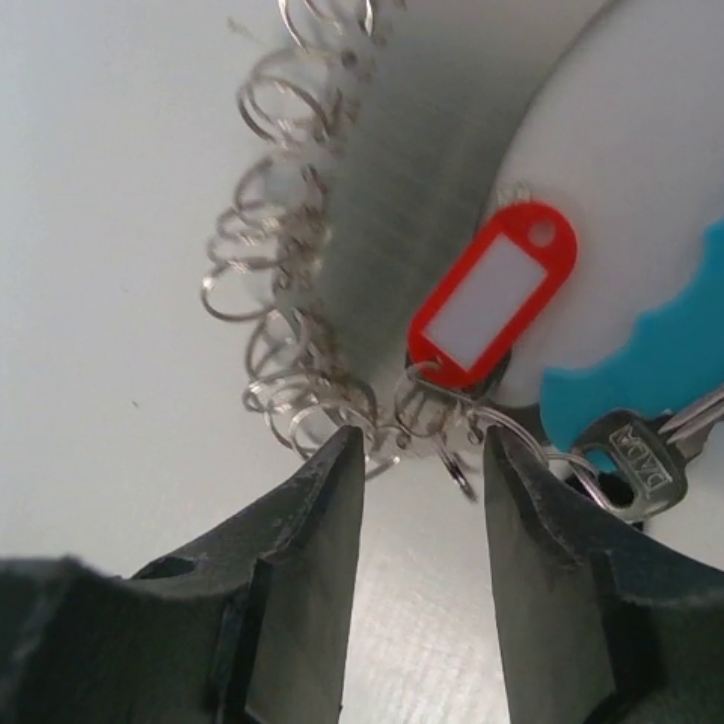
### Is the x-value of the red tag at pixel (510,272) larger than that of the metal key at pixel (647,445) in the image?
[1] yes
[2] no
[2]

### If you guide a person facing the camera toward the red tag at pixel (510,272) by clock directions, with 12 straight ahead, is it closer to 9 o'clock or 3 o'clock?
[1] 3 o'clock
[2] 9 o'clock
[2]

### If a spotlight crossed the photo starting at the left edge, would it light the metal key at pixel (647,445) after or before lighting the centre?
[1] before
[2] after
[2]

